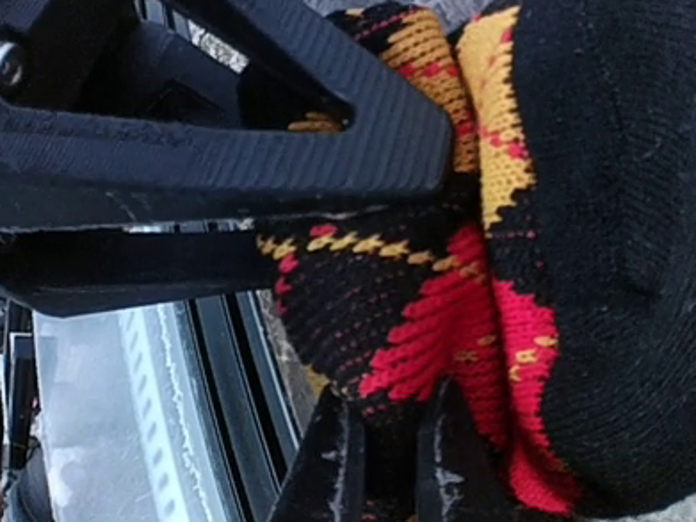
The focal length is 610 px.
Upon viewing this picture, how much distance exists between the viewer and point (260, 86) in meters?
0.10

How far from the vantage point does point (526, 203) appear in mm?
75

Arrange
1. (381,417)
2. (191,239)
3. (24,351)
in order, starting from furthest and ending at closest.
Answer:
(24,351), (191,239), (381,417)

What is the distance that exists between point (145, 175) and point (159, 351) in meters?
0.17

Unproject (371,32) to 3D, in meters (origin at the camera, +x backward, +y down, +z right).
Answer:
(-0.094, -0.037, 0.004)

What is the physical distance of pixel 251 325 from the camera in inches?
6.78

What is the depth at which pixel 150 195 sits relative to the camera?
2.86 inches

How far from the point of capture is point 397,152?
0.264 ft

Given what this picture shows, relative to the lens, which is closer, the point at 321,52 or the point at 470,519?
the point at 470,519

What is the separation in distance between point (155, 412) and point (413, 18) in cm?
19.6

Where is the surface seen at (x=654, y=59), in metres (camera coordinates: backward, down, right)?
(-0.059, -0.022, 0.034)

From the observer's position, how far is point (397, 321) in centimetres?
7.5

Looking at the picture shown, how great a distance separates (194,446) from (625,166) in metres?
0.18

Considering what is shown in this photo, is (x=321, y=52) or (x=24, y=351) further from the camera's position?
(x=24, y=351)

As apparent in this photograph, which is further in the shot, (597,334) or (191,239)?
(191,239)

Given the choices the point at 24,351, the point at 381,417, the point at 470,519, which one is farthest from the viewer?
the point at 24,351

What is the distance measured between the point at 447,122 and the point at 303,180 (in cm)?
2.3

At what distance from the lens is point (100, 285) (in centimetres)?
10.3

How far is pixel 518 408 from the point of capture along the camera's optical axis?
0.249 ft

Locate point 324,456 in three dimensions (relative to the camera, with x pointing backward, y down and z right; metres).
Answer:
(-0.063, 0.021, -0.003)

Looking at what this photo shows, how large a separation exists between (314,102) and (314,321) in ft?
0.11

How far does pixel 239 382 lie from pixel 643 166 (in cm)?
14.0

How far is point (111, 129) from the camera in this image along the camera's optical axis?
69mm
